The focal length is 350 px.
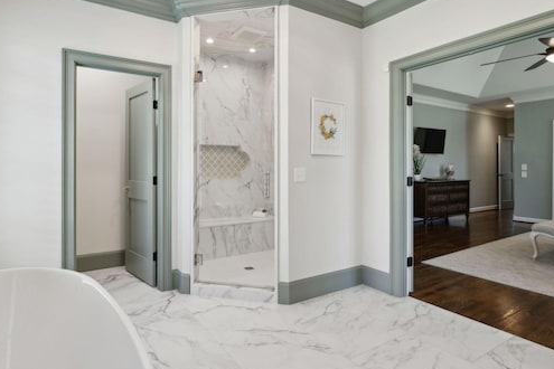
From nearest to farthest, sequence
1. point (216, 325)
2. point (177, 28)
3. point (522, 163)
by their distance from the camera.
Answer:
point (216, 325)
point (177, 28)
point (522, 163)

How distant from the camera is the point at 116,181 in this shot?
3.88 meters

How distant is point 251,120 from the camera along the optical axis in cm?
501

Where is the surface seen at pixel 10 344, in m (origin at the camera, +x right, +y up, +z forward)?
(-1.28, -0.77, 1.62)

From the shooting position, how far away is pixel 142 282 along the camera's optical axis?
134 inches

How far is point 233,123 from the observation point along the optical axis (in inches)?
191

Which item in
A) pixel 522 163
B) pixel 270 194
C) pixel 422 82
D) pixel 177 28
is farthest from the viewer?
pixel 522 163

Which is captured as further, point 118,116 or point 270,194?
point 270,194

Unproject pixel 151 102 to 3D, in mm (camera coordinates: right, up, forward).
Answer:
(-1191, 781, 3168)

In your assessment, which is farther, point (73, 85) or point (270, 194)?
point (270, 194)

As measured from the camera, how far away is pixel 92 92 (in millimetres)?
3702

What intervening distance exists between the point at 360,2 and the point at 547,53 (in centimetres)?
225

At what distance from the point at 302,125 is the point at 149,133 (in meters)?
1.45

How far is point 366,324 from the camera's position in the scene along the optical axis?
106 inches

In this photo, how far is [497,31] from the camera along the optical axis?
2495 millimetres

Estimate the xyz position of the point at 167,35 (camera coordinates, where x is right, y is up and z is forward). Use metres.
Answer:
(-1.02, 1.39, 3.10)

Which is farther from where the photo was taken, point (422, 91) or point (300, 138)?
point (422, 91)

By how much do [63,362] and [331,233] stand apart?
2292mm

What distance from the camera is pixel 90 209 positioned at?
3.73 meters

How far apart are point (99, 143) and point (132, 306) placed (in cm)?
192

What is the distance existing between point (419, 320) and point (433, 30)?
231 cm

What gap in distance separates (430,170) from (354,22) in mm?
5055

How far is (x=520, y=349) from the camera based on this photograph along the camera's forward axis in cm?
241
